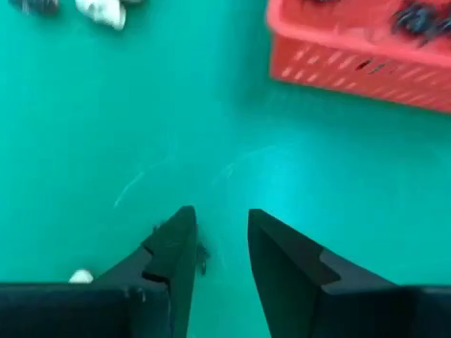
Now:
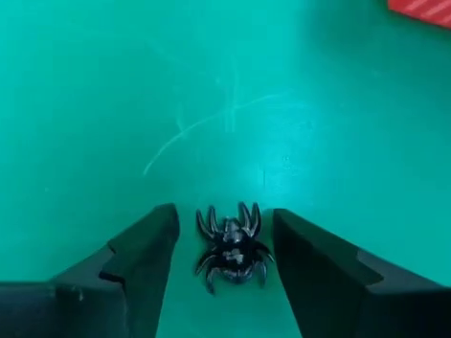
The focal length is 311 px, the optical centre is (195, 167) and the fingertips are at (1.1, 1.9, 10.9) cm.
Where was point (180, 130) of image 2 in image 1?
[138, 173]
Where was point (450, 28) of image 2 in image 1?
[313, 86]
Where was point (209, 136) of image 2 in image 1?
[159, 174]
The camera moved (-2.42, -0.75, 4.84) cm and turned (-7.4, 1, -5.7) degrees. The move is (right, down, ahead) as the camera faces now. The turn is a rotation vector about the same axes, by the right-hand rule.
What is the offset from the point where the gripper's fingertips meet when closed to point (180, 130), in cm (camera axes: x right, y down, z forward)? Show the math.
Same point in image 1: (138, 173)
Lens distortion: small
With the camera's turn undone = (138, 173) rotated by (7.4, -1, 5.7) degrees = (134, 127)
Parallax in x = 134 - 180 = -46 px
Pixels from centre = 134 - 195 = -61 px
Depth = (focal length · move right - pixels from centre · move ahead) / parallax = (311 · (-2.42) - (-61) · 4.84) / (-46) = (-752.62 - (-295.24)) / (-46) = -457.38 / (-46) = 9.9 cm
Right of the camera = (x - centre x) · depth / focal length = (180 - 195) · 9.9 / 311 = -0.5 cm
Down from the camera = (y - centre y) · depth / focal length = (130 - 167) · 9.9 / 311 = -1.2 cm
Offset = (right, down, depth) - fingertips = (-0.5, -1.2, 9.9) - (1.1, 1.9, 10.9) = (-1.6, -3.1, -1.0) cm
Between the fingers? no
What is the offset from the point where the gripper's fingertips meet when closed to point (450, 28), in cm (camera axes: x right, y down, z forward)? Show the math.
Same point in image 1: (313, 86)
Lens distortion: small
With the camera's turn undone = (313, 86) rotated by (7.4, -1, 5.7) degrees = (321, 55)
Parallax in x = 321 - 450 = -129 px
Pixels from centre = 321 - 195 = 126 px
Depth = (focal length · move right - pixels from centre · move ahead) / parallax = (311 · (-2.42) - 126 · 4.84) / (-129) = (-752.62 - 609.84) / (-129) = -1362.46 / (-129) = 10.6 cm
Right of the camera = (x - centre x) · depth / focal length = (450 - 195) · 10.6 / 311 = 8.7 cm
Down from the camera = (y - centre y) · depth / focal length = (28 - 167) · 10.6 / 311 = -4.7 cm
Offset = (right, down, depth) - fingertips = (8.7, -4.7, 10.6) - (1.1, 1.9, 10.9) = (7.6, -6.6, -0.3) cm
Between the fingers? no
